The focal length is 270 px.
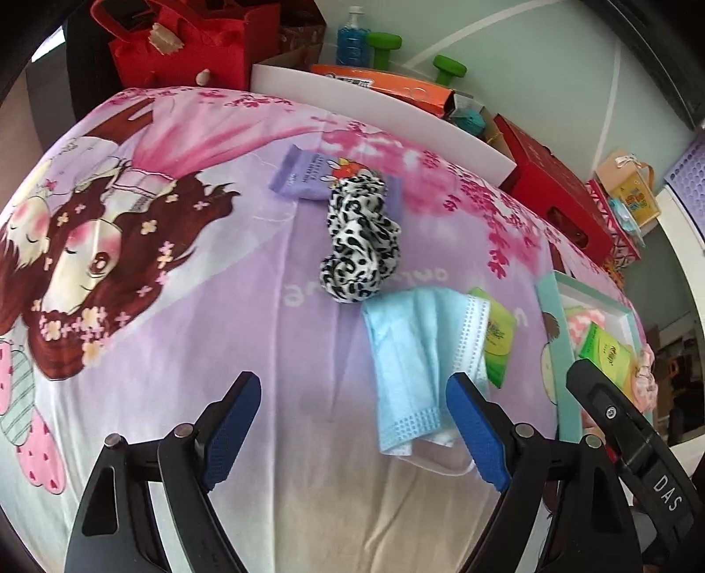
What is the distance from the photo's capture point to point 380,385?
0.132 meters

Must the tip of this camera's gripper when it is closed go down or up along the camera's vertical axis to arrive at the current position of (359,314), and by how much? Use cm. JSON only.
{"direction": "up", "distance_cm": 2.8}

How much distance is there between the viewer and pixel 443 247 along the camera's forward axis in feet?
0.725

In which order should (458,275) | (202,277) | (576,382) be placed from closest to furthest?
(576,382) → (202,277) → (458,275)

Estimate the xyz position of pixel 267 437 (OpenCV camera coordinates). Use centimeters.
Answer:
(-4.3, 6.9, 12.2)

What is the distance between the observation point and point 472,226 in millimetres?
250

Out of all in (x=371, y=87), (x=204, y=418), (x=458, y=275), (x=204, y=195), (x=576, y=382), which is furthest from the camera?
(x=371, y=87)

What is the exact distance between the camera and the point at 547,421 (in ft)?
0.575

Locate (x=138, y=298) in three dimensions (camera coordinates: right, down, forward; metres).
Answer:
(-0.131, -0.003, 0.129)

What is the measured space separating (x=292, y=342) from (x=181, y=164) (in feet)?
0.619

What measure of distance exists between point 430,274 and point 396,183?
0.087 metres

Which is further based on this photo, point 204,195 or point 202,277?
point 204,195

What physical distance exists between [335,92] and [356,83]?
0.165 feet

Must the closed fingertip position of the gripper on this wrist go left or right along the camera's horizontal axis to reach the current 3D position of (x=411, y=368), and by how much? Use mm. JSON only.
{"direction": "right", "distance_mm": 29}

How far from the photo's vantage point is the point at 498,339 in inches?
6.56

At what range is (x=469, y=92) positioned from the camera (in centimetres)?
44.2

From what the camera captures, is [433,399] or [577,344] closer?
[433,399]

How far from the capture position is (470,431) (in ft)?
0.279

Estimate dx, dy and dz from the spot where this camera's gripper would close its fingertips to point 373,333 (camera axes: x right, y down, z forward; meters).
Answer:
(0.012, -0.019, 0.018)

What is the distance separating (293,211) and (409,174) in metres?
0.140

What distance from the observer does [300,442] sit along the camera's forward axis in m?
0.126

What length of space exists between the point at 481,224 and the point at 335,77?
31.1cm

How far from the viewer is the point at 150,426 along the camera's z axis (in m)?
0.103

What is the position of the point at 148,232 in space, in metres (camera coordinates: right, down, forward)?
(-0.143, -0.050, 0.148)

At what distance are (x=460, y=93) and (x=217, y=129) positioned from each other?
0.329 metres

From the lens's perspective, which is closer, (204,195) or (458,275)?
(204,195)

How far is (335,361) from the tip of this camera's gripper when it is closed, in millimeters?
23
